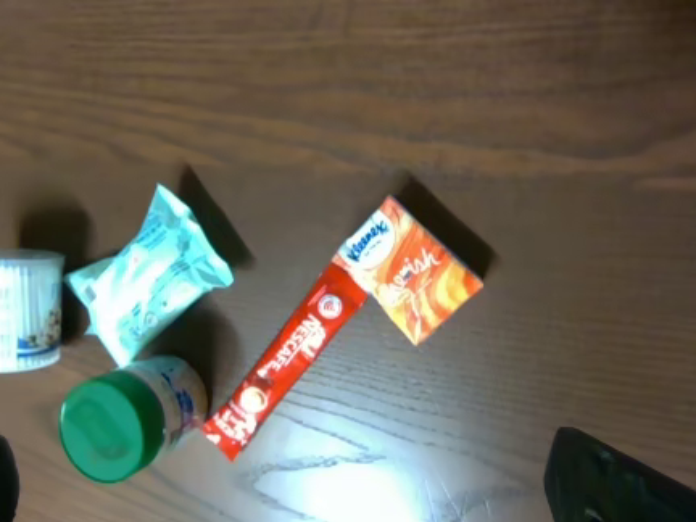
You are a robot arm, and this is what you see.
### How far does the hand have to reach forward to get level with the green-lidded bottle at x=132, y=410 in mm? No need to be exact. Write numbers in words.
one hundred seventy-nine millimetres

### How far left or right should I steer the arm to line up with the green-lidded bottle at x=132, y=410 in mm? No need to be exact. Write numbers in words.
left: eighty-four millimetres

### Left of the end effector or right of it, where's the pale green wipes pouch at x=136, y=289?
left

